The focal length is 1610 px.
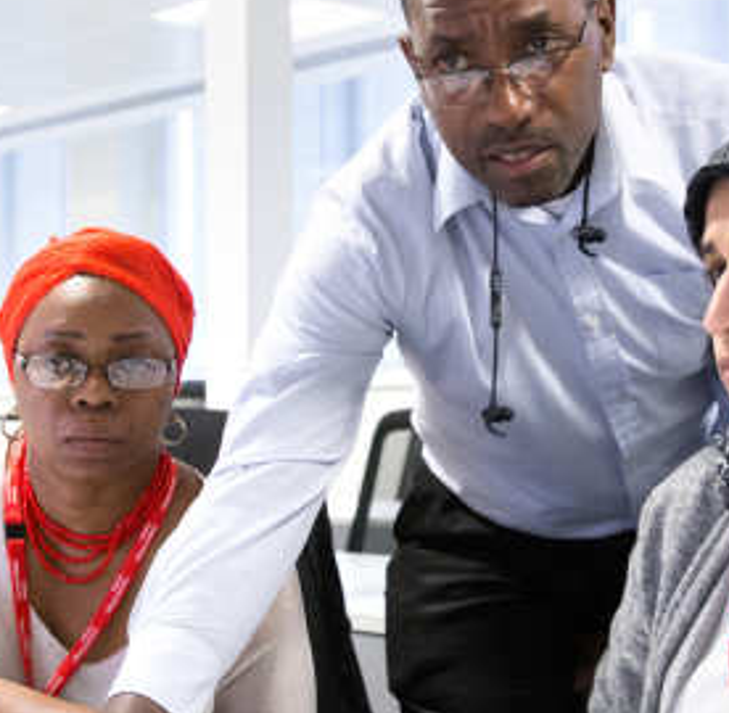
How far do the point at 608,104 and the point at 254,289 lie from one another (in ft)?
5.57

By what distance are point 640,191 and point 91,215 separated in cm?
708

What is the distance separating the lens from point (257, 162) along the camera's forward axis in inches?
130

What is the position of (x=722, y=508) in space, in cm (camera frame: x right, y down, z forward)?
(28, 12, 126)

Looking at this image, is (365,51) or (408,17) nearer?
(408,17)

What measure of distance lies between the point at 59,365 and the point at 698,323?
0.63 meters

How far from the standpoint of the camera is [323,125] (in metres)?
7.18

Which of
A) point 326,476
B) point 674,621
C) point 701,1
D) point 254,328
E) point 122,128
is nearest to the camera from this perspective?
point 674,621

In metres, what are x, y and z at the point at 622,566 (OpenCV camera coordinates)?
(0.27, 0.22, 1.68)

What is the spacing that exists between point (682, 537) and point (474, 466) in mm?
464

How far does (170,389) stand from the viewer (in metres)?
1.62

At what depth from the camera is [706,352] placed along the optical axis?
1.60m

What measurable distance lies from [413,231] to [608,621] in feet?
1.53

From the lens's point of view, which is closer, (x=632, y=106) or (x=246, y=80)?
(x=632, y=106)

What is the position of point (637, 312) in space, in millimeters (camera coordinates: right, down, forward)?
(273, -43, 1602)

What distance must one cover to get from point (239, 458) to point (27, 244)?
7533mm

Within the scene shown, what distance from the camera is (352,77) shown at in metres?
7.05

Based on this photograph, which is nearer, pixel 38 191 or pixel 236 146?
pixel 236 146

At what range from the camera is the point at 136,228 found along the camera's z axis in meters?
8.30

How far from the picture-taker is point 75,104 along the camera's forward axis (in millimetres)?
7920

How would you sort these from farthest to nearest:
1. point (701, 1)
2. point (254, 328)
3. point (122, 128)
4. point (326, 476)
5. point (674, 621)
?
point (122, 128)
point (701, 1)
point (254, 328)
point (326, 476)
point (674, 621)

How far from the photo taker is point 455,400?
5.50 feet

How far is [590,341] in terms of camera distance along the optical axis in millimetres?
1605
